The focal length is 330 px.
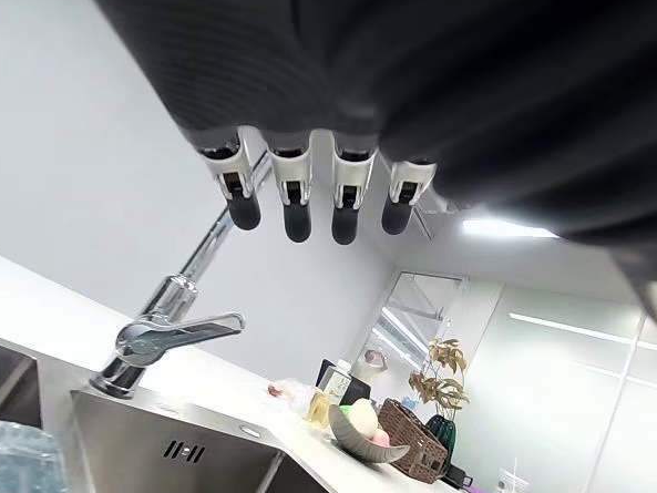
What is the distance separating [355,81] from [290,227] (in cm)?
13.6

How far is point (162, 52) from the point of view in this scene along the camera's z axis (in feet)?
0.214

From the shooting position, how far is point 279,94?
0.232ft

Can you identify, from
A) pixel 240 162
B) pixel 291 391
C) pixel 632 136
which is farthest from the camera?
pixel 291 391

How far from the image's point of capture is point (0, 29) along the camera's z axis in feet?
3.218

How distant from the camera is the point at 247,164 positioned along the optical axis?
0.140 metres

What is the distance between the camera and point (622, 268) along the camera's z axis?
0.084 metres

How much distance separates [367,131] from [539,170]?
3.9 centimetres

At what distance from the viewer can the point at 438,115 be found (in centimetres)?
6.0

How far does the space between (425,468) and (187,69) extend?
3.595ft

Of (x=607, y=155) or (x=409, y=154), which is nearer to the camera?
(x=607, y=155)

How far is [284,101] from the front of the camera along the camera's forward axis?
0.072 meters

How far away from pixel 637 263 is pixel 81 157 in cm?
136.3

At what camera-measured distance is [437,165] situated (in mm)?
78

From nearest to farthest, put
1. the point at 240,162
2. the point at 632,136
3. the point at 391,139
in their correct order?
1. the point at 632,136
2. the point at 391,139
3. the point at 240,162

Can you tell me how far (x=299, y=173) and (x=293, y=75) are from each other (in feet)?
0.273

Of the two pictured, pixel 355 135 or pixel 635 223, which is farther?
pixel 355 135

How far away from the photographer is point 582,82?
0.048m

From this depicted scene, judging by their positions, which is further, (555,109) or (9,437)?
(9,437)

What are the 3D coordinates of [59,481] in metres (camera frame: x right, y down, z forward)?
(-0.112, 0.098, 0.140)

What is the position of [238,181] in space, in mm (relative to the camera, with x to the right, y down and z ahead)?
(-37, -27, 142)

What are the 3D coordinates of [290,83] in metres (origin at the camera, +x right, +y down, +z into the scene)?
(-0.007, -0.032, 0.068)

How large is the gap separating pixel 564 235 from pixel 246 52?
0.081m
